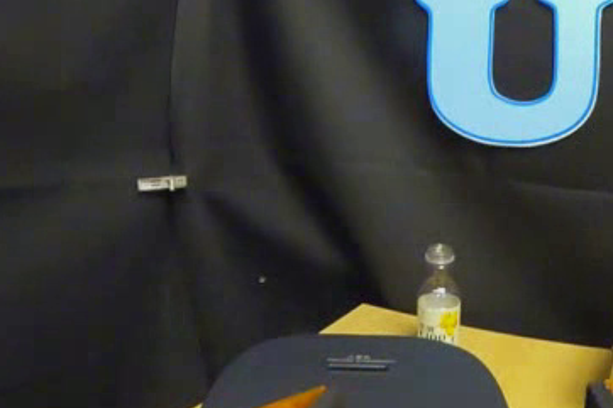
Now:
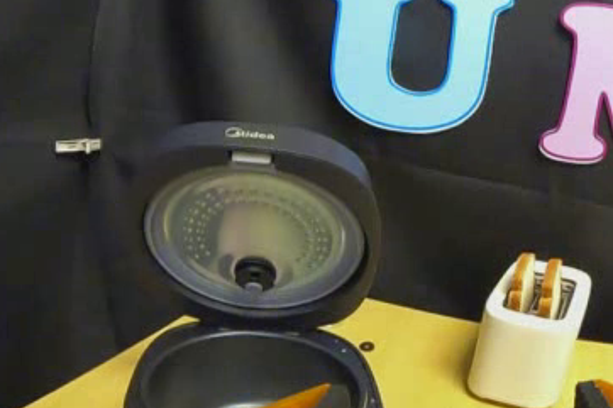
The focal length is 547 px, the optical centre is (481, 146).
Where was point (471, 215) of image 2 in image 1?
[594, 232]
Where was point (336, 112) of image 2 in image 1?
[437, 131]
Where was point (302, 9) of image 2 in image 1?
[390, 23]
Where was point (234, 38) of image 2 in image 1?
[321, 58]
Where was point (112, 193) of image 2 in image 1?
[202, 232]
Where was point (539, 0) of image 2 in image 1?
out of view
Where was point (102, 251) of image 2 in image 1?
[194, 289]
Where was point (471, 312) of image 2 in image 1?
[602, 338]
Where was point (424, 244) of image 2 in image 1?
[544, 267]
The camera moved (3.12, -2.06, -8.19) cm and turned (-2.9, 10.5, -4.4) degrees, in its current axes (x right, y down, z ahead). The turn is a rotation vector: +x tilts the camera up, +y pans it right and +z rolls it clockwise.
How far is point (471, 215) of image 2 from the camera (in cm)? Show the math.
Same point in image 1: (594, 232)
Lens distortion: too large to triangulate
Estimated depth: about 99.3 cm
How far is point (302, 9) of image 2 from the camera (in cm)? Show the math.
Same point in image 1: (390, 23)
Lens distortion: too large to triangulate
Estimated depth: about 97.4 cm
